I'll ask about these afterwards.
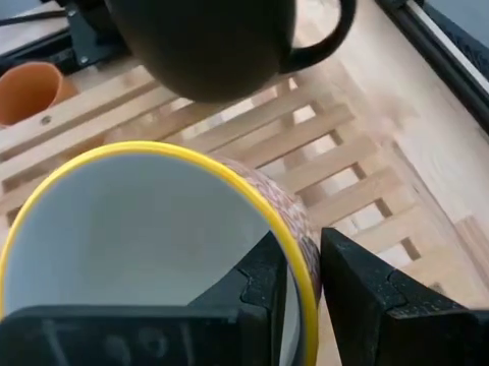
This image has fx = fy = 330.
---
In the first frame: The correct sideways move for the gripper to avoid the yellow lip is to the right.
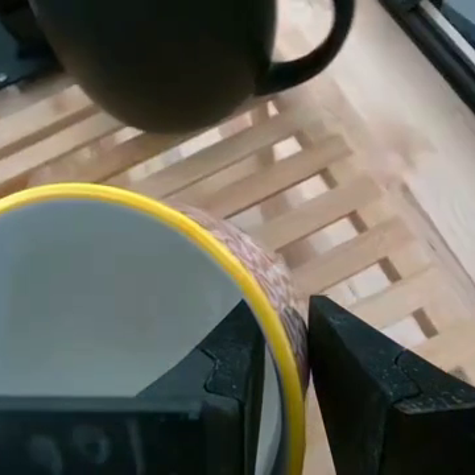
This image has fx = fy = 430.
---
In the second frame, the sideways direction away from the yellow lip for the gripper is right.
